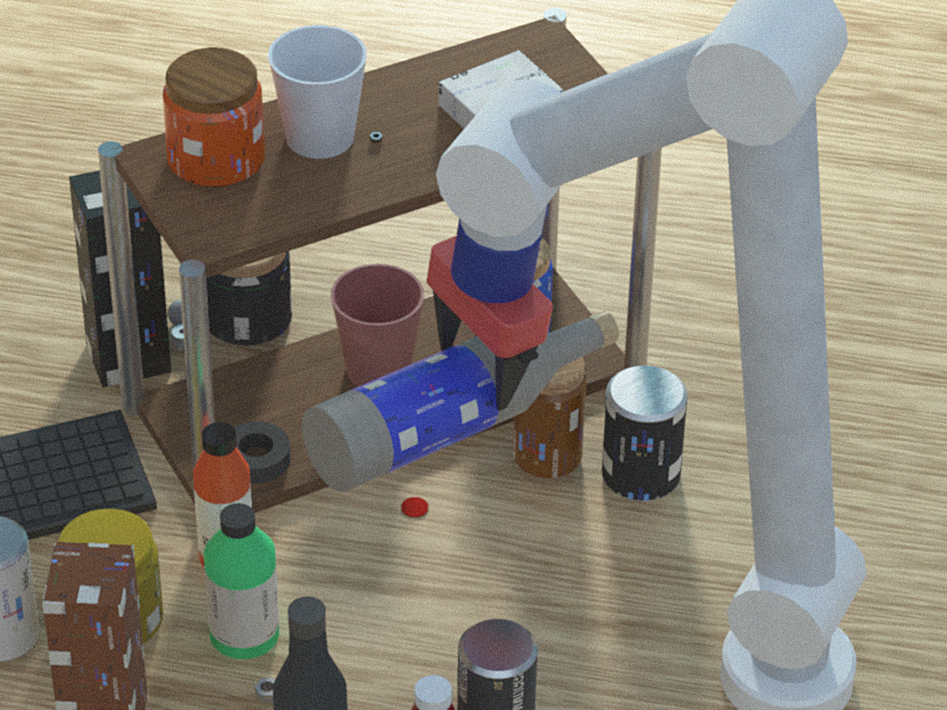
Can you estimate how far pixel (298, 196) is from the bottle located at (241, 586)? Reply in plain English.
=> They're about 1.1 feet apart.
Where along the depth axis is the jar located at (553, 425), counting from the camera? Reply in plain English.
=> 8.9 feet or so.
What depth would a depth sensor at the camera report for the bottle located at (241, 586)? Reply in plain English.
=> Approximately 8.3 feet.
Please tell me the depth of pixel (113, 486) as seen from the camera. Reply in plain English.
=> The camera is 8.9 feet from pixel (113, 486).
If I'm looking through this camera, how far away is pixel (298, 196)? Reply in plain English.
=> Maybe 8.4 feet.
